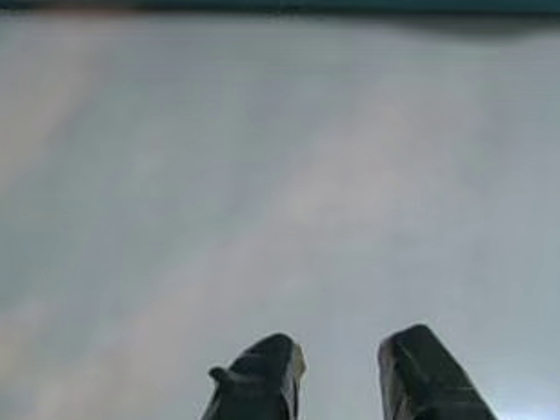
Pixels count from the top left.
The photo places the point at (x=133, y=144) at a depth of 78.8 centimetres.
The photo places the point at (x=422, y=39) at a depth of 82.5 centimetres.
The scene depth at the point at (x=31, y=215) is 77.2 centimetres.
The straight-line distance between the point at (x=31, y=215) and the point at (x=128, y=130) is 13.7 centimetres.
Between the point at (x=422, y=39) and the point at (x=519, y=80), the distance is 11.3 centimetres.
